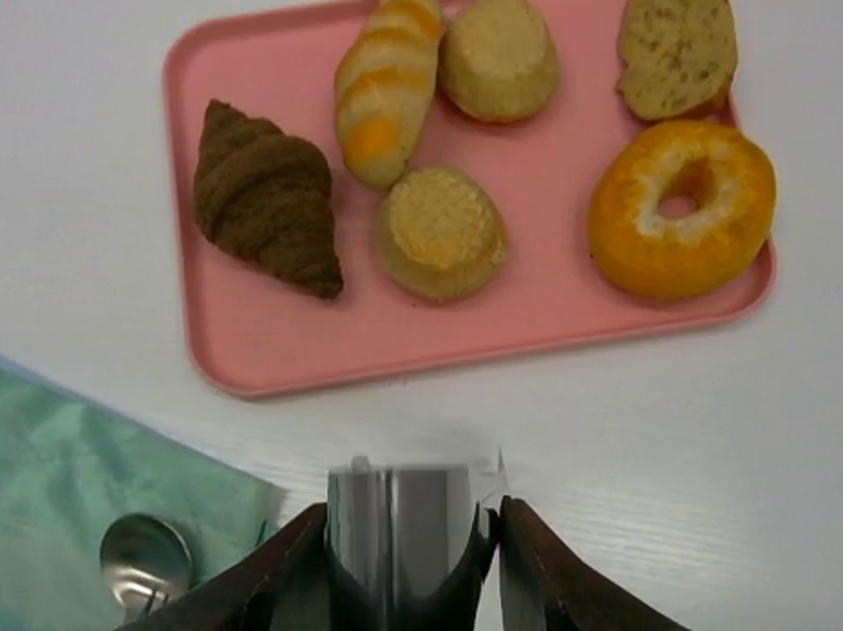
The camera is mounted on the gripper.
On which side, left or right, of the fingers is the pink tray at (265, 339)?
A. left B. right
=> A. left
is the gripper right of the bread slice at (679, 35)
A. Yes B. No
=> B. No
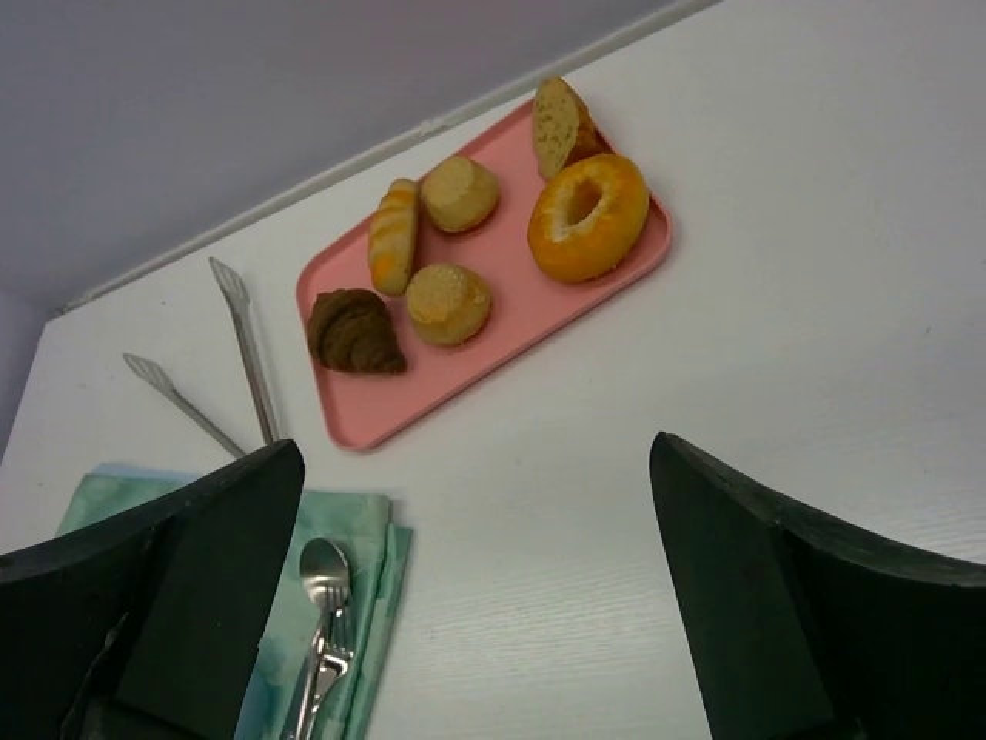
On which side, left or right, of the fingers is the pink tray at (367, 409)?
A. right B. left
=> B. left
is the gripper right of the ridged yellow pastry at (450, 299)
A. No B. Yes
=> B. Yes
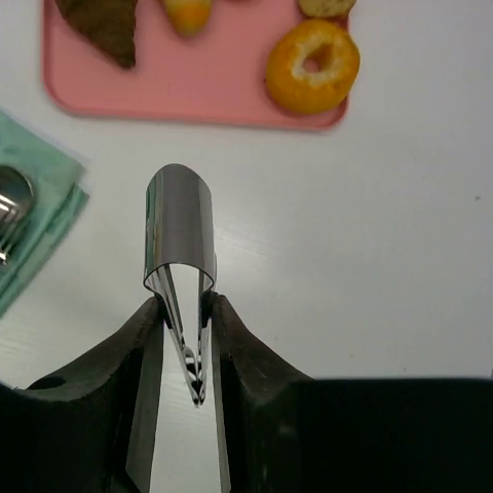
On which side, left or right, of the fingers is the orange donut at (301, 91)?
A. right B. left
=> A. right
is the gripper right of the pink tray at (205, 77)
A. No B. Yes
=> A. No
